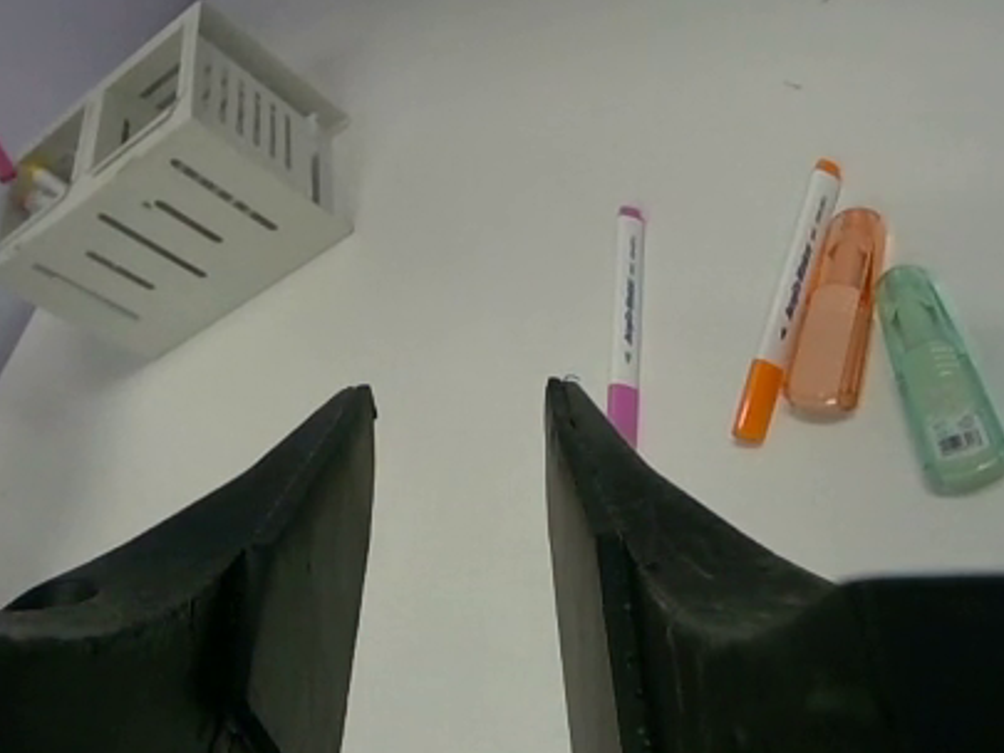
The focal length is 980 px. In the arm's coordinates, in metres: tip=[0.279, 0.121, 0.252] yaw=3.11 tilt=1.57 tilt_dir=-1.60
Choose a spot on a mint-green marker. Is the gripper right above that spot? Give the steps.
Mint-green marker: at (965, 449)
Going straight down, the gripper lands at: (921, 730)
Gap right in the image ≈ 0.040 m
Gap up in the image ≈ 0.073 m
Image right, in the arm's axes = (cos(yaw), sin(yaw)) = (cos(3.11), sin(3.11)) = (-1.000, 0.032)
Image up, in the arm's axes = (-sin(yaw), cos(yaw)) = (-0.032, -1.000)
Move = gap right × image right + gap up × image up = 0.040 × (-1.000, 0.032) + 0.073 × (-0.032, -1.000) = (-0.042, -0.072) m
New position = tip + move = (0.279, 0.121) + (-0.042, -0.072) = (0.237, 0.049) m
Length of the move = √((-0.042)² + (-0.072)²) = 0.083 m
Lined up (within 0.02 m)? 0.083 ≥ 0.02, so no
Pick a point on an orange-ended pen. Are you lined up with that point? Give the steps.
Orange-ended pen: at (767, 370)
Going straight down, the gripper lands at: (921, 730)
Gap right in the image ≈ -0.019 m
Gap up in the image ≈ 0.129 m
Image right, in the arm's axes = (cos(yaw), sin(yaw)) = (cos(3.11), sin(3.11)) = (-1.000, 0.032)
Image up, in the arm's axes = (-sin(yaw), cos(yaw)) = (-0.032, -1.000)
Move = gap right × image right + gap up × image up = -0.019 × (-1.000, 0.032) + 0.129 × (-0.032, -1.000) = (0.015, -0.130) m
New position = tip + move = (0.279, 0.121) + (0.015, -0.130) = (0.294, -0.009) m
Length of the move = √(0.015² + (-0.130)²) = 0.131 m
Lined up (within 0.02 m)? 0.131 ≥ 0.02, so no
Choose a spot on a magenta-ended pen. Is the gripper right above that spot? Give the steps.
Magenta-ended pen: at (623, 380)
Going straight down, the gripper lands at: (921, 730)
Gap right in the image ≈ -0.082 m
Gap up in the image ≈ 0.151 m
Image right, in the arm's axes = (cos(yaw), sin(yaw)) = (cos(3.11), sin(3.11)) = (-1.000, 0.032)
Image up, in the arm's axes = (-sin(yaw), cos(yaw)) = (-0.032, -1.000)
Move = gap right × image right + gap up × image up = -0.082 × (-1.000, 0.032) + 0.151 × (-0.032, -1.000) = (0.077, -0.154) m
New position = tip + move = (0.279, 0.121) + (0.077, -0.154) = (0.356, -0.033) m
Length of the move = √(0.077² + (-0.154)²) = 0.172 m
Lined up (within 0.02 m)? 0.172 ≥ 0.02, so no
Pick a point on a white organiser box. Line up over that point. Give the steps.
White organiser box: at (194, 159)
Going straight down, the gripper lands at: (921, 730)
Gap right in the image ≈ -0.275 m
Gap up in the image ≈ 0.313 m
Image right, in the arm's axes = (cos(yaw), sin(yaw)) = (cos(3.11), sin(3.11)) = (-1.000, 0.032)
Image up, in the arm's axes = (-sin(yaw), cos(yaw)) = (-0.032, -1.000)
Move = gap right × image right + gap up × image up = -0.275 × (-1.000, 0.032) + 0.313 × (-0.032, -1.000) = (0.265, -0.322) m
New position = tip + move = (0.279, 0.121) + (0.265, -0.322) = (0.544, -0.201) m
Length of the move = √(0.265² + (-0.322)²) = 0.417 m
Already lined up (within 0.02 m)? 0.417 ≥ 0.02, so no
